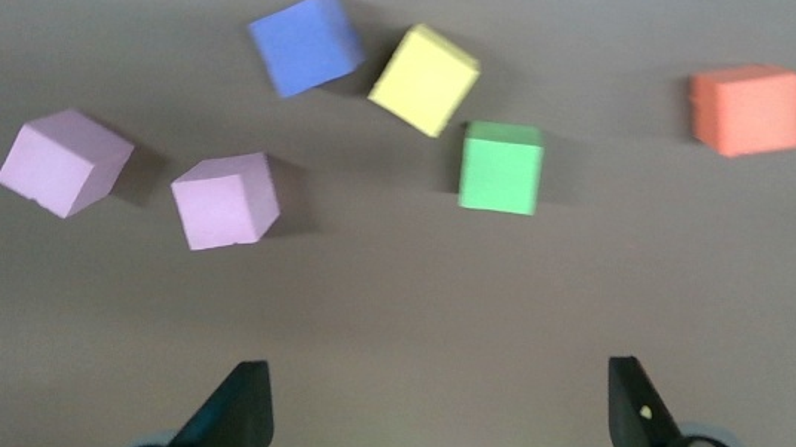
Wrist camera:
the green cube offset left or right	Right by 33 mm.
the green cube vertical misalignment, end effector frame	Up by 26 mm.
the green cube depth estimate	462 mm.
